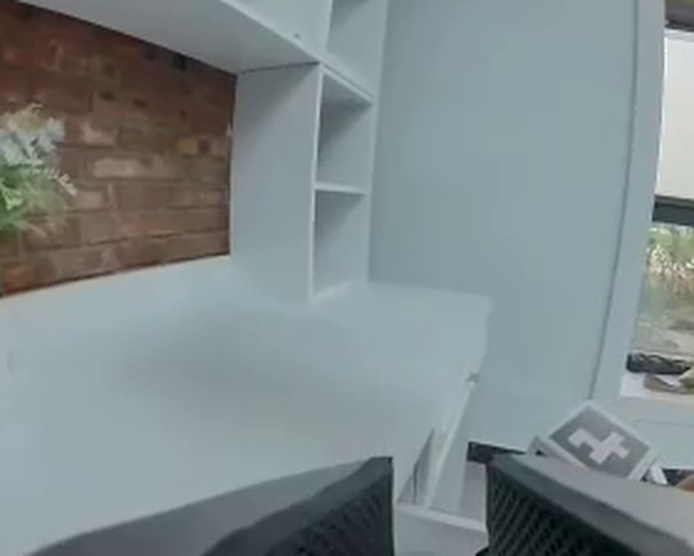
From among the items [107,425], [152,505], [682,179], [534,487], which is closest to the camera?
[534,487]

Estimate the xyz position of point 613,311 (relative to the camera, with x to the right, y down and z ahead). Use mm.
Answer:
(884, 116, 1047)

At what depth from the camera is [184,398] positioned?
44.2cm

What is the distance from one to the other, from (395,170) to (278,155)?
0.58 meters

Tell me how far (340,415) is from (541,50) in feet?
4.15

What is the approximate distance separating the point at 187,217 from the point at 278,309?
330 mm

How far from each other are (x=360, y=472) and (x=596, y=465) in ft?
0.53

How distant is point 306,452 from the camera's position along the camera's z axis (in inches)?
13.89

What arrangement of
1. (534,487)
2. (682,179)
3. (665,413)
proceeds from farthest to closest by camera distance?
(682,179) > (665,413) > (534,487)

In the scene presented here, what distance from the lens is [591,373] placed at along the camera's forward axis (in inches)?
43.72

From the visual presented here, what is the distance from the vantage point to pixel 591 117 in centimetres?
98.8

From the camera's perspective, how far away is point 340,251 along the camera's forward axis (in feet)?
3.58

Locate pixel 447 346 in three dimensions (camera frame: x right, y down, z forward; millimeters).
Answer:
(172, 121, 632)

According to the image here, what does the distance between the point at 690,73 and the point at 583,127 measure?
2.391ft

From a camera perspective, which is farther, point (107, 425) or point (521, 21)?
point (521, 21)

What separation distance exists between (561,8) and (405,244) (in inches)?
39.28

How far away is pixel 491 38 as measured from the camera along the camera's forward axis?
1.08 metres

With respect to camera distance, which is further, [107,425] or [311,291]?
[311,291]

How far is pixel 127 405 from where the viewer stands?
1.354ft

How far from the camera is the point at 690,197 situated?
1.11 metres

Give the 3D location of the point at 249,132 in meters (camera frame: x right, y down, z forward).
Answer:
(-0.230, -0.326, 0.843)

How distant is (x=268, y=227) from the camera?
2.811 feet

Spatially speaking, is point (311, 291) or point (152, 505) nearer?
point (152, 505)
